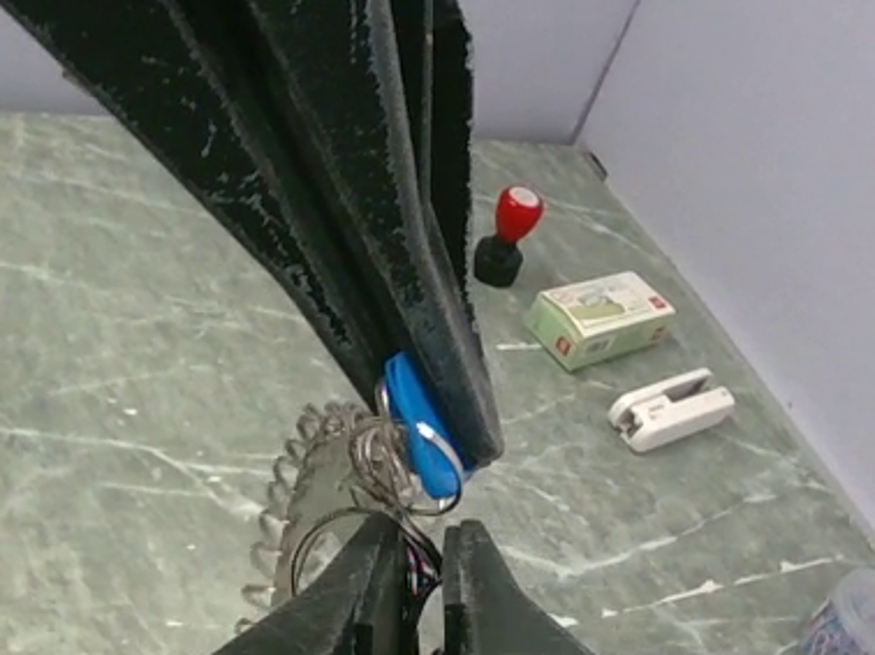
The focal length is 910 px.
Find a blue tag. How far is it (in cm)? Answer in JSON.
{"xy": [410, 401], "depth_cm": 13.0}
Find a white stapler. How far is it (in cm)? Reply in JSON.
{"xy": [684, 406], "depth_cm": 66.4}
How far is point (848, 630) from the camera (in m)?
0.55
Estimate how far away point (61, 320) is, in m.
0.57
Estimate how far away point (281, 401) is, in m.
0.58
